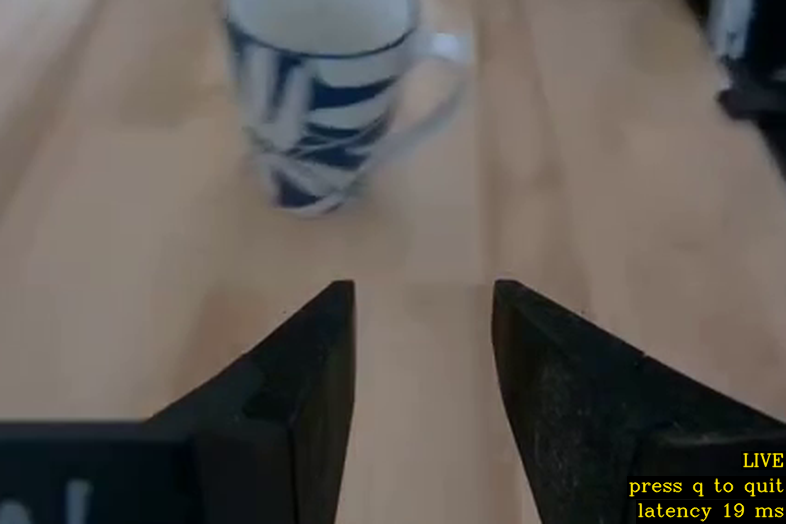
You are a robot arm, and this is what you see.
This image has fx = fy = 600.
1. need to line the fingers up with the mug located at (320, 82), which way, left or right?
left
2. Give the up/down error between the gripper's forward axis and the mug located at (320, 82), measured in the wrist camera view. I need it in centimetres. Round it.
2 up
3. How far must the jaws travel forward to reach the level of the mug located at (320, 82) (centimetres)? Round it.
15
